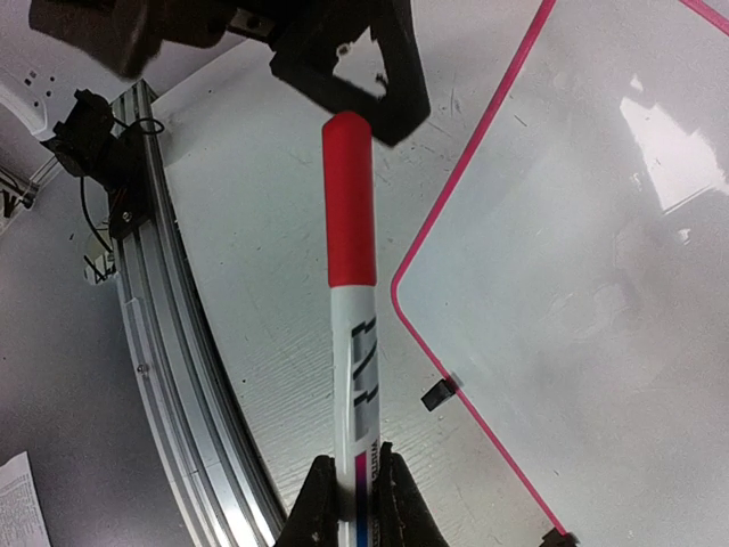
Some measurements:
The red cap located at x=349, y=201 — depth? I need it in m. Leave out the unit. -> 0.083
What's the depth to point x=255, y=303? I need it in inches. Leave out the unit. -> 14.8
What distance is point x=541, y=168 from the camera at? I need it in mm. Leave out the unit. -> 172
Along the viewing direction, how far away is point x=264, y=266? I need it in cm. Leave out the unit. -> 38.8
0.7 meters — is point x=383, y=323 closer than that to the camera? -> yes
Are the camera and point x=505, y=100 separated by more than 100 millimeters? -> yes
